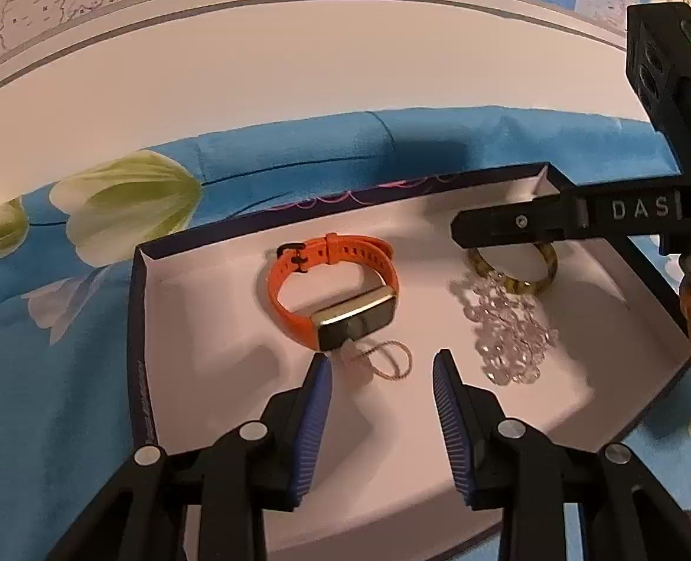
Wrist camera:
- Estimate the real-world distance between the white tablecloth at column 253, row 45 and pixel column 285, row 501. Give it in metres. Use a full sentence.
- I can't answer that: there isn't a white tablecloth in the photo.
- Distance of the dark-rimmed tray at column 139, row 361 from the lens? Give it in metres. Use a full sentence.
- The camera is separated from the dark-rimmed tray at column 139, row 361 by 0.143 m.
